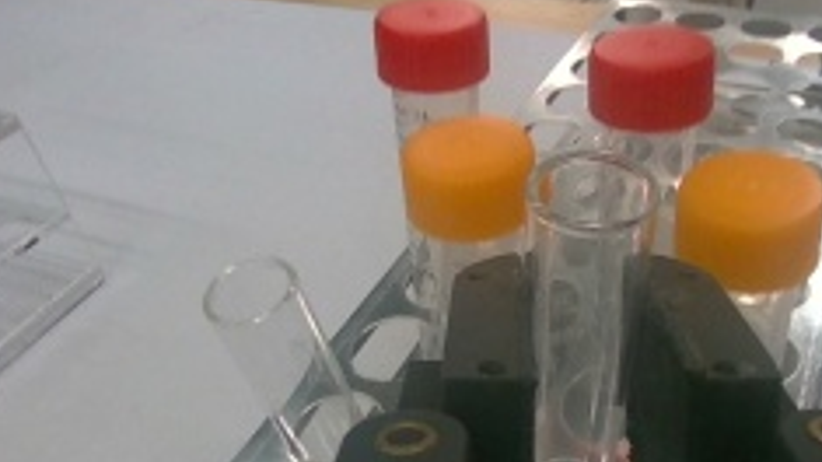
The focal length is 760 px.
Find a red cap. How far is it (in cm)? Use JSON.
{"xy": [428, 26], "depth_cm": 13.5}
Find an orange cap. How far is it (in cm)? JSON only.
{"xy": [753, 197], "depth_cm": 10.4}
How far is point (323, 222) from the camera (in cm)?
32.1
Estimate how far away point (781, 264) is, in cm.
10.3
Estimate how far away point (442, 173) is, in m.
0.112
